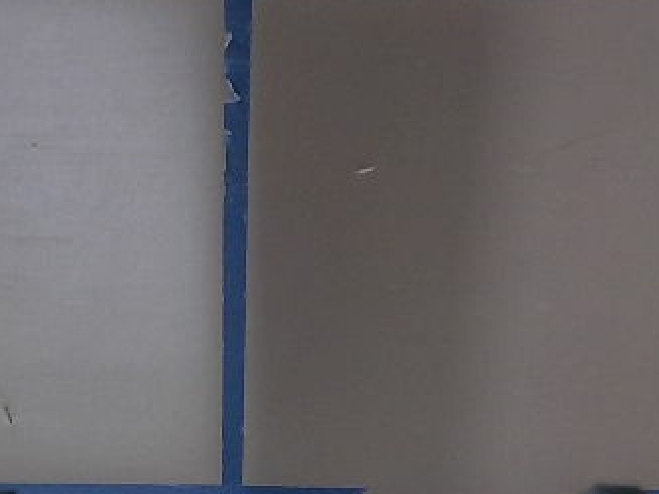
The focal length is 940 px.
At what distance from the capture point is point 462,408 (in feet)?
1.40

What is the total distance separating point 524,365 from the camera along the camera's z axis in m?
0.42

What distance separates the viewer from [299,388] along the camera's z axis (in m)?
0.41

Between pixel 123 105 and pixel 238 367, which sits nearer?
pixel 123 105

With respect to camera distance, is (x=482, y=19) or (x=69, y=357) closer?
(x=482, y=19)

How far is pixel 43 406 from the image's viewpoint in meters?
0.41

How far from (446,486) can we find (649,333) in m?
0.12

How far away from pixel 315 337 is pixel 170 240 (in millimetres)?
76

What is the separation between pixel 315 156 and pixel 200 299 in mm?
78

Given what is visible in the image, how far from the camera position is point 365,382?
16.35 inches

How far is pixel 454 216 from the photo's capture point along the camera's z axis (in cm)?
38.3

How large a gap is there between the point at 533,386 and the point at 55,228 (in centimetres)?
21.6

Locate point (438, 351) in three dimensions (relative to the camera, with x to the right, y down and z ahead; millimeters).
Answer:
(46, 45, 411)

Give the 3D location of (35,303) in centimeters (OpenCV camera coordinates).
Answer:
(-12.3, 2.3, 38.4)

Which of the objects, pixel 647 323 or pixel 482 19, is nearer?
pixel 482 19

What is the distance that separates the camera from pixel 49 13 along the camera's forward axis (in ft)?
1.09

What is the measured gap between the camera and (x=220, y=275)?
385 millimetres

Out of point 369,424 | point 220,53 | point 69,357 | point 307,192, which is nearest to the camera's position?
point 220,53

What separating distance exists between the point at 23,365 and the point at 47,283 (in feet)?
0.14

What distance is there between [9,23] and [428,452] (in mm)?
258

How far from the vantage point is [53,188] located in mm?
362

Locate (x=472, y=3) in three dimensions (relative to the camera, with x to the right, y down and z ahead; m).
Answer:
(0.050, -0.087, 0.346)

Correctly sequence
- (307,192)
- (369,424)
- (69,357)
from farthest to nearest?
(369,424) → (69,357) → (307,192)
